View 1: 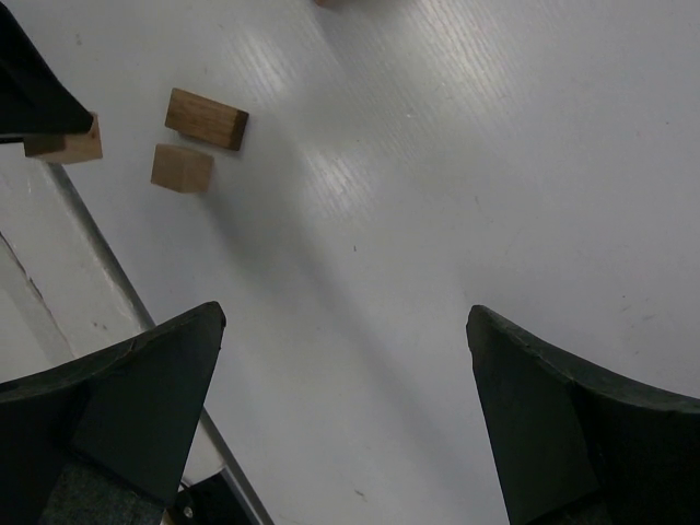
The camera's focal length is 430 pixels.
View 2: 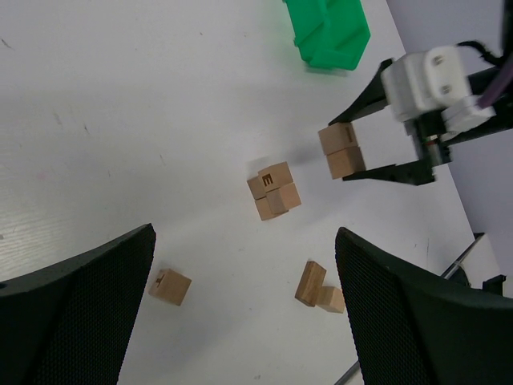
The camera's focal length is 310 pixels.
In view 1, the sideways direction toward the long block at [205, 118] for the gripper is left.
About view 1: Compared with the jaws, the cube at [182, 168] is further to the left in the image.
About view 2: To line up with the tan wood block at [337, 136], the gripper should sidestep right.
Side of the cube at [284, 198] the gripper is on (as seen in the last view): left
